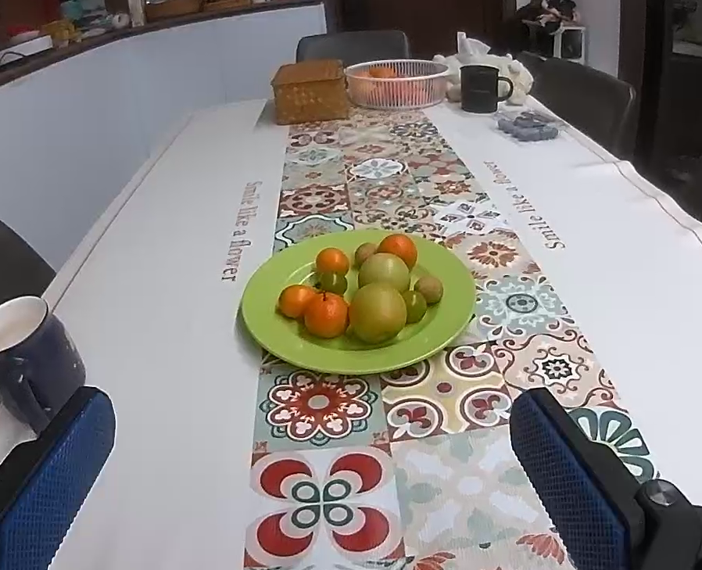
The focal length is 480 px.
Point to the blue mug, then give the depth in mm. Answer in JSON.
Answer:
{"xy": [29, 361], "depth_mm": 315}

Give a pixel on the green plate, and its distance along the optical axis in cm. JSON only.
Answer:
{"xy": [443, 342], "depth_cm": 38.2}

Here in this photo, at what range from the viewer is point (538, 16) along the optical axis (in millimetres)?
1896

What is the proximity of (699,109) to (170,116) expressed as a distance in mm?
2467

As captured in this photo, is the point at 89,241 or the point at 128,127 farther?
the point at 128,127

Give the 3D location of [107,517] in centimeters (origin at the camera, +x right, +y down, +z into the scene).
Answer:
(-16.7, 16.7, 27.9)

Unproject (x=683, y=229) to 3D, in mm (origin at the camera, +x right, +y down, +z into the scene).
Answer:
(451, -66, 532)

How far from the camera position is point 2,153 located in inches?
38.80

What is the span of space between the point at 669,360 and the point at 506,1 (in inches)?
89.16

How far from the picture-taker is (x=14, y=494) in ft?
0.206

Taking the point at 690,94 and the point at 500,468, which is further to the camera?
the point at 690,94

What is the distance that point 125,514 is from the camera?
28.2cm

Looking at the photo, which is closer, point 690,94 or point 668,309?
point 668,309

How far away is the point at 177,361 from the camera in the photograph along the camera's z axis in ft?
1.350

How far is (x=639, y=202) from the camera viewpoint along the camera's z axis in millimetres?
600

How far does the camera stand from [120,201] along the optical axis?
72.3cm

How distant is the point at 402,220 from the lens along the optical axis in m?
0.598

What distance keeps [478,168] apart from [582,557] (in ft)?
2.306

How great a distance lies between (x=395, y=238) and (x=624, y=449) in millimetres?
292

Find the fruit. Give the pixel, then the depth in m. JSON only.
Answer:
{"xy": [366, 295], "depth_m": 0.393}

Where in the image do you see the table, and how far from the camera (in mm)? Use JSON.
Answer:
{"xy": [162, 349], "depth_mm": 426}
